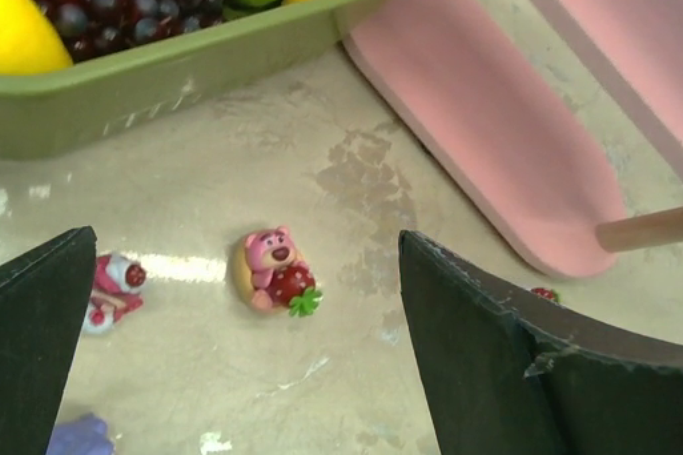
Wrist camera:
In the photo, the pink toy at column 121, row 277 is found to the left of the gripper.
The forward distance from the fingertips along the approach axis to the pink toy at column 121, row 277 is 66 millimeters.
